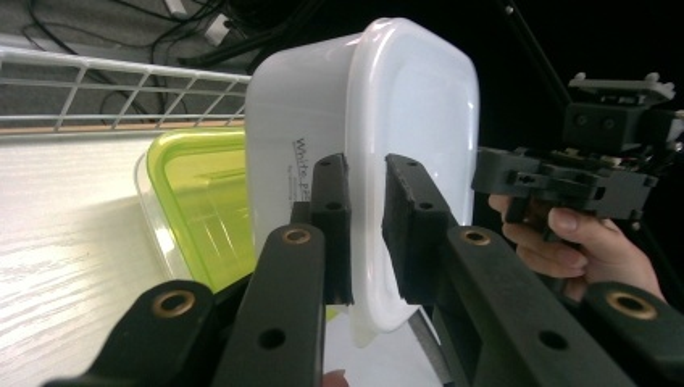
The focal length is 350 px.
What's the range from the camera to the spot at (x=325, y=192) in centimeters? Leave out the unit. 9.1
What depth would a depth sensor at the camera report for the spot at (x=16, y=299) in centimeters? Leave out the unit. 13.4
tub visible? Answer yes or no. Yes.
